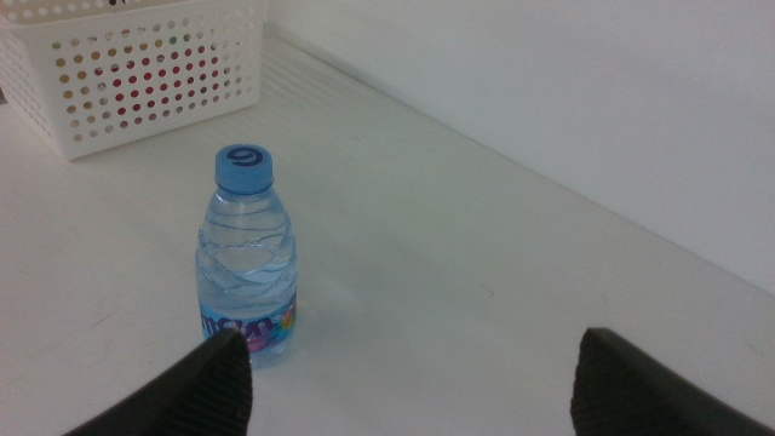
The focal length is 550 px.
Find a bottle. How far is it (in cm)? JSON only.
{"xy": [248, 257], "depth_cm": 31.9}
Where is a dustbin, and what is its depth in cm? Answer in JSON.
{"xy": [145, 67], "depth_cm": 55.3}
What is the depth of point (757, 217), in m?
0.519
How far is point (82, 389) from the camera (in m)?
0.373
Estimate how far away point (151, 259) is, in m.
0.473
